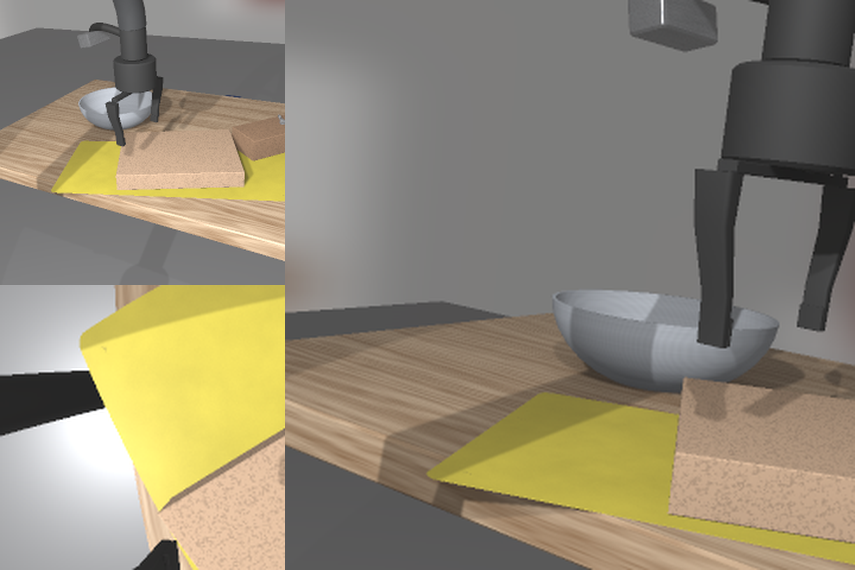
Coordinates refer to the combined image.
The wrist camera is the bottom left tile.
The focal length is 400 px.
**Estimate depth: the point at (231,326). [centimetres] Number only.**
22.8

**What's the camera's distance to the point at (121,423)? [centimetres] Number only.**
26.3

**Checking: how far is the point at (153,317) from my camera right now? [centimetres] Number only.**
24.5

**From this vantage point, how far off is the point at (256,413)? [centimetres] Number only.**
23.0

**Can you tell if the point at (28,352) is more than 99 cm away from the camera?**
yep

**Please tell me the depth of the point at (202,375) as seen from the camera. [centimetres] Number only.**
23.9

